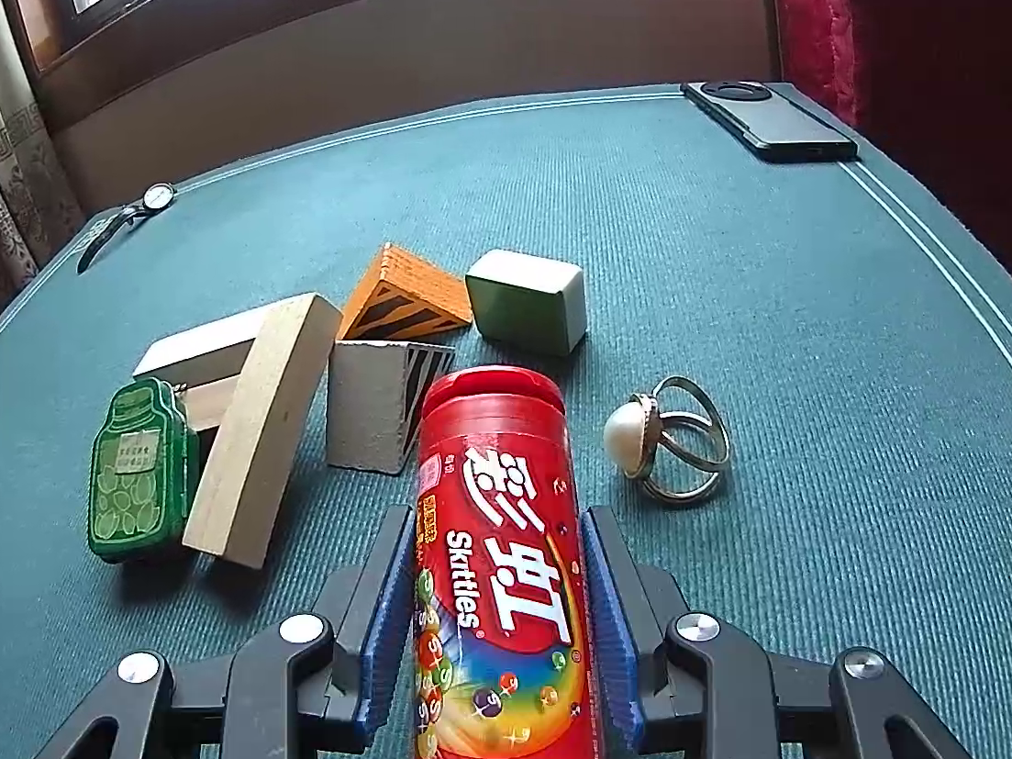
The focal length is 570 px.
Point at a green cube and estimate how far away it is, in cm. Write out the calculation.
Location: (528, 302)
Edges: (468, 292), (585, 313)
Size in the image = sqrt((585 - 468)**2 + (313 - 292)**2) = 119 px
Real size ~ 4.4 cm
Depth = focal length * real size / size in the image = 570 * 4.4 / 119 = 21.1 cm
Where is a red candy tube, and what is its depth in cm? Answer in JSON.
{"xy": [503, 650], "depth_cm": 8.9}
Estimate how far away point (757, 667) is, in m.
0.067
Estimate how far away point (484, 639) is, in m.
0.091
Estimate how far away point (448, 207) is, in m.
0.315
